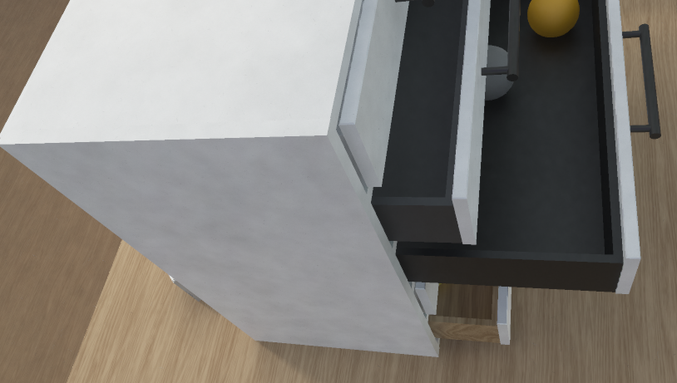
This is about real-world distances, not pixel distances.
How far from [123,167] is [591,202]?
0.481 metres

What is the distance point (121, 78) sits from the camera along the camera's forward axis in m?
0.487

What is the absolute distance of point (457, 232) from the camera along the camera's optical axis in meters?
0.542

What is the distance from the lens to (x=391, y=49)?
519 mm

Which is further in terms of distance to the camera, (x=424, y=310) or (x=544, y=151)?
(x=424, y=310)

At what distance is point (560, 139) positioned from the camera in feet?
2.305

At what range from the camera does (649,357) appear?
767 millimetres

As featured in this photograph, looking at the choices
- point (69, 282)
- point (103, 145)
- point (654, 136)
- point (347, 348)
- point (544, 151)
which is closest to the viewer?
point (103, 145)

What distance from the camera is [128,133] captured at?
451 mm

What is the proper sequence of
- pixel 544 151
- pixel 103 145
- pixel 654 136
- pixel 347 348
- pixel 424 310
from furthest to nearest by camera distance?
pixel 347 348
pixel 424 310
pixel 544 151
pixel 654 136
pixel 103 145

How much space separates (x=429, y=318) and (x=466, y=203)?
33.3 centimetres

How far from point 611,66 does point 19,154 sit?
0.581 meters

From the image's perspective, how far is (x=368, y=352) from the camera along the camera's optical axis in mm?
872

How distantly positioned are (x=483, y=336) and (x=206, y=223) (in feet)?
1.405

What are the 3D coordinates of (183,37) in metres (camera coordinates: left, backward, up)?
(0.127, -0.492, 0.126)

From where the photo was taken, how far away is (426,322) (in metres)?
0.748

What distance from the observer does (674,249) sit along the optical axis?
826mm

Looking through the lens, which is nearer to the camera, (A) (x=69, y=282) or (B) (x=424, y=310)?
(B) (x=424, y=310)

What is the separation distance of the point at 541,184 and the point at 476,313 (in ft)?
0.796

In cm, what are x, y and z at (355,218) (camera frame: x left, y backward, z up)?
(-1.4, -50.0, -2.3)

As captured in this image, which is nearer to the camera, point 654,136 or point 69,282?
point 654,136

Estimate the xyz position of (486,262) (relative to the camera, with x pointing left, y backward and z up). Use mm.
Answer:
(-146, -590, -70)

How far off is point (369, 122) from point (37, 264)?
1.988 m
